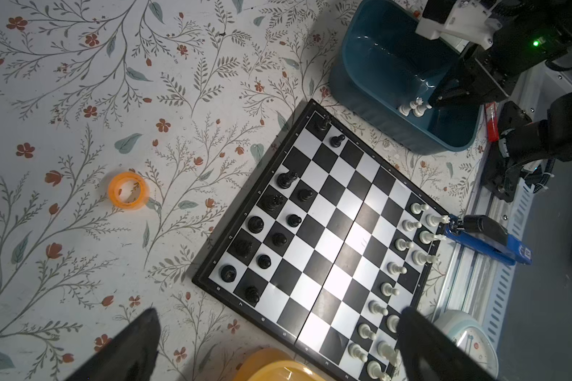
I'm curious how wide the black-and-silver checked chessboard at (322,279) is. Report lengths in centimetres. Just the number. 27.8
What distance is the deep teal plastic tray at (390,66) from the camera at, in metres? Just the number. 0.433
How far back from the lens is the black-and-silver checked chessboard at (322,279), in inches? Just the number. 12.5
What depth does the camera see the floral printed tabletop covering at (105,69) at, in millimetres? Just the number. 305
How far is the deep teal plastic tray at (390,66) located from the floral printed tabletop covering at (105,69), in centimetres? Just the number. 43.8
